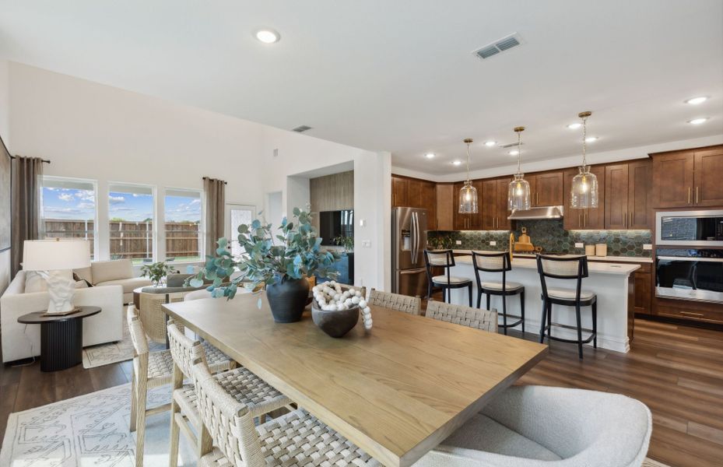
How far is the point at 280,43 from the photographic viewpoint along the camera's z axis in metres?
2.19

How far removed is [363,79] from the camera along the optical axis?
269 centimetres

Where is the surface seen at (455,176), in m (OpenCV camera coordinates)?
(2.03, -1.23, 7.19)

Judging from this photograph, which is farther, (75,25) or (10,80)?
(10,80)

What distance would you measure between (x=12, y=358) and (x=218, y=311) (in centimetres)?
280

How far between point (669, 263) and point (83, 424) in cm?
648

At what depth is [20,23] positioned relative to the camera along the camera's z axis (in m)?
1.97

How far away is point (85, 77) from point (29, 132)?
4.60 m

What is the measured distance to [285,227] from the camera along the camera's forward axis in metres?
1.75

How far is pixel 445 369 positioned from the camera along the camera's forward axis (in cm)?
120

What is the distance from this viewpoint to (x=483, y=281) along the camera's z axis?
4398 millimetres

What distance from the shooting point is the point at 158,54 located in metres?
2.31

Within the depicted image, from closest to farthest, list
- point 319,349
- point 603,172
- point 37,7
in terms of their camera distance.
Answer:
1. point 319,349
2. point 37,7
3. point 603,172

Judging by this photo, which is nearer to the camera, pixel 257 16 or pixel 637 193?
pixel 257 16

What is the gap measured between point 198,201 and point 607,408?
8.19m

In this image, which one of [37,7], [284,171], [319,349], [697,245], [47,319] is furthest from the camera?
[284,171]

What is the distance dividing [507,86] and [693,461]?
2774mm

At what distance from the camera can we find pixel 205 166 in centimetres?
773

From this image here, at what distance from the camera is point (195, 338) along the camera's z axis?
2451 millimetres

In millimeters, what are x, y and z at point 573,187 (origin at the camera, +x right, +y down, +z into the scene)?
(2172, -473, 3406)

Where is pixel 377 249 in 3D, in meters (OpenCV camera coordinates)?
(0.26, 0.25, 5.30)

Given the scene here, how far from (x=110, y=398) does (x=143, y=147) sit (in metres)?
5.90

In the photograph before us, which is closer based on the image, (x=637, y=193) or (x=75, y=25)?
(x=75, y=25)
